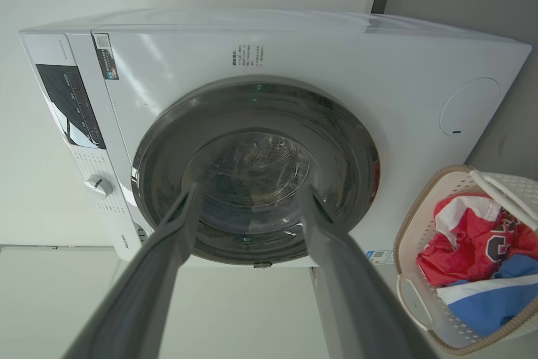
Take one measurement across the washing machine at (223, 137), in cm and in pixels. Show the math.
Actual span ≈ 80.6 cm
Endpoints: (62, 134), (475, 142)
Apparent span = √((475 − 62)² + (142 − 134)²) = 413 px
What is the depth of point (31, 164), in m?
1.163
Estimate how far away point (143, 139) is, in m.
0.403
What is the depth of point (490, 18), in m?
0.464
